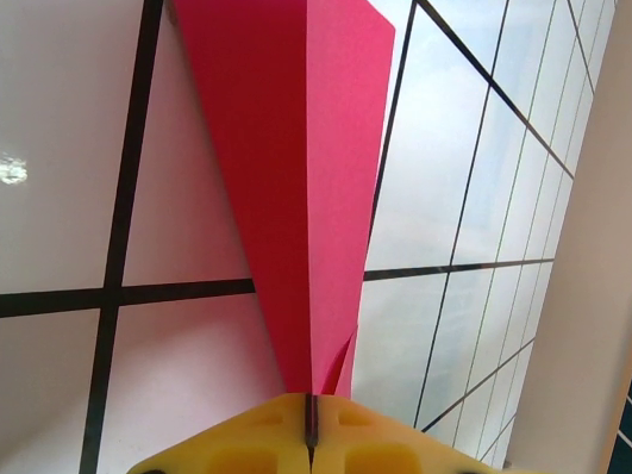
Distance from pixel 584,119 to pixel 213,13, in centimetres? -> The distance is about 56.9 centimetres.
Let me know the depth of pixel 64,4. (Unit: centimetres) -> The camera is 7.3 centimetres from pixel 64,4.
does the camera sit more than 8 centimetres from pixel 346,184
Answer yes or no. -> yes
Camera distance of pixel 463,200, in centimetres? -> Approximately 25.1 centimetres.
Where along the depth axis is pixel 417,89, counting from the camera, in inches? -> About 7.1 inches.
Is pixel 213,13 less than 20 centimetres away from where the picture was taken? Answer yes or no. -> yes
